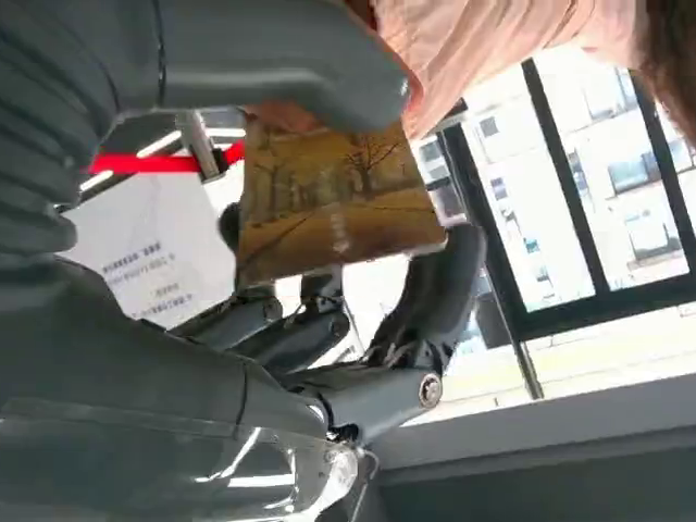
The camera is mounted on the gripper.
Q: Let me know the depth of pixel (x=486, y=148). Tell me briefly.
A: It's about 3.19 m away.
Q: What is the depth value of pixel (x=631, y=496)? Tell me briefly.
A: Pixel (x=631, y=496) sits about 2.66 m away.
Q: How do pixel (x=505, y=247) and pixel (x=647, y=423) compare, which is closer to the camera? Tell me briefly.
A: Pixel (x=647, y=423), it seems.
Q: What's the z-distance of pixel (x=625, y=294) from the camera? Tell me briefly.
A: 2.82 m or so.
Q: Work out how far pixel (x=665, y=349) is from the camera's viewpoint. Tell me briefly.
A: Roughly 2.90 m.
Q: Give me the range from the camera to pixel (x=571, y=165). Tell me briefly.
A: The depth is 2.95 m.
